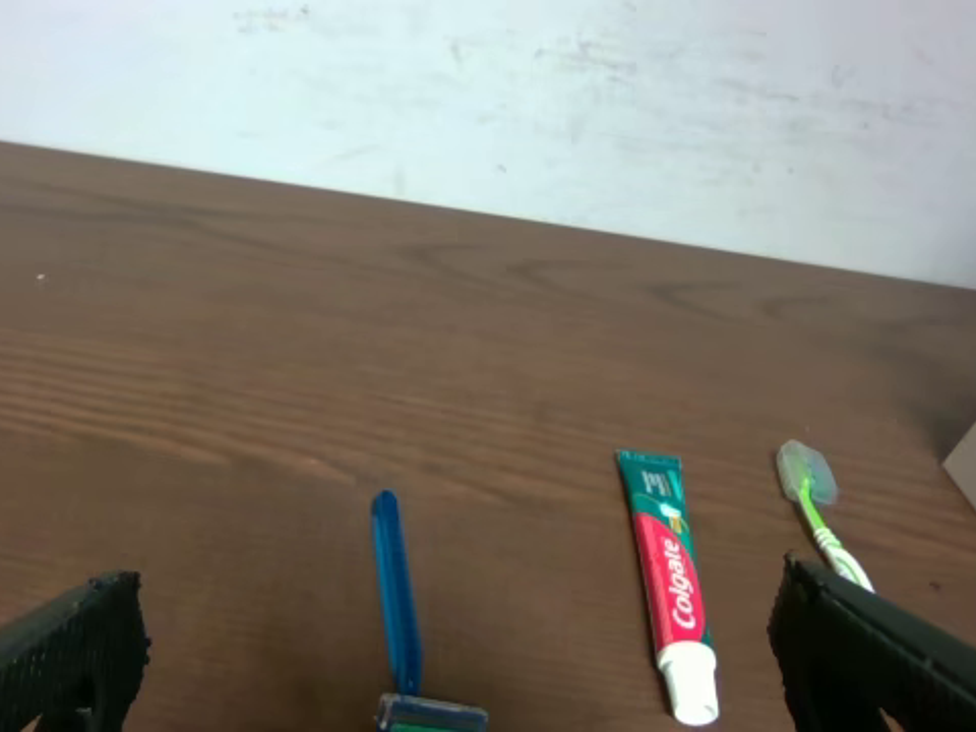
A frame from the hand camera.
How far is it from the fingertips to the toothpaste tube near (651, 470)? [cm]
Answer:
The gap between the jaw tips and the toothpaste tube is about 27 centimeters.
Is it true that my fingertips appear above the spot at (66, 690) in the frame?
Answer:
Yes.
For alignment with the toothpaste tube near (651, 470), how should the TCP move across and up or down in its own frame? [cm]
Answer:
To center the toothpaste tube near (651, 470) on the tool axis, the gripper moves 11 centimeters to the right and 13 centimeters down.
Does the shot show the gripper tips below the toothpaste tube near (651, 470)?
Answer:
Yes.
